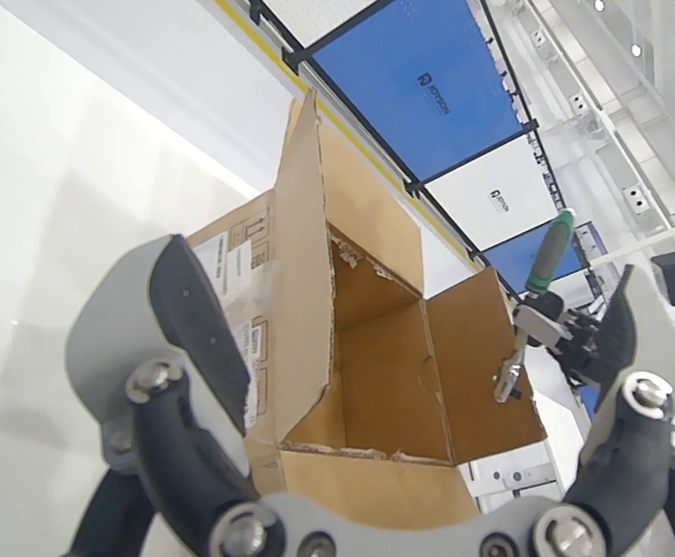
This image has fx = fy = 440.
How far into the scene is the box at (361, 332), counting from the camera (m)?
about 0.661 meters
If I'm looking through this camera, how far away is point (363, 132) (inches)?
about 125.0 inches
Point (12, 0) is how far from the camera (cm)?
about 122.7 centimeters
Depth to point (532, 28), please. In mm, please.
about 6003 millimeters
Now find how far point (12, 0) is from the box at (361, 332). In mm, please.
about 1390 millimeters
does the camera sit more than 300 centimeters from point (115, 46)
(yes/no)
no
